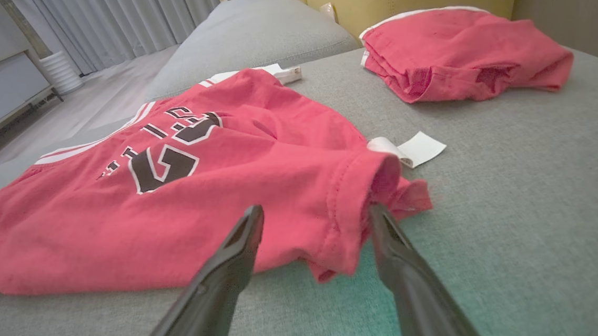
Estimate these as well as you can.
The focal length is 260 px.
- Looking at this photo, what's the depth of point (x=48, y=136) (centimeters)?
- 181.8 centimeters
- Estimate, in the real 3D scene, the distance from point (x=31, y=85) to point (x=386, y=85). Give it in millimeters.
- 3217 millimeters
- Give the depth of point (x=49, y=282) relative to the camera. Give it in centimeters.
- 15.7 centimeters
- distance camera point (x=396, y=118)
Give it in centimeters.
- 22.4 centimeters
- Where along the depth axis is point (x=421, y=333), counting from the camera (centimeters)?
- 5.8 centimeters
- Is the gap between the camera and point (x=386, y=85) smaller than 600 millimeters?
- yep
